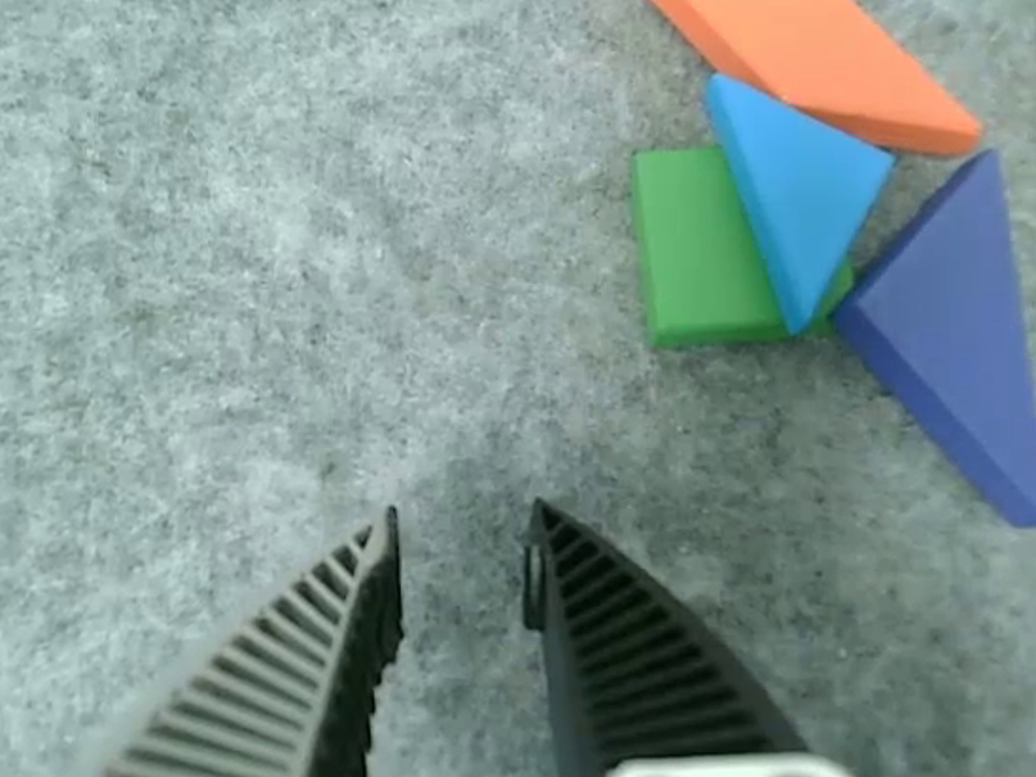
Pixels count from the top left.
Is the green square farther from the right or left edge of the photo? Left
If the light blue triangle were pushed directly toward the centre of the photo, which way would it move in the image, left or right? Left
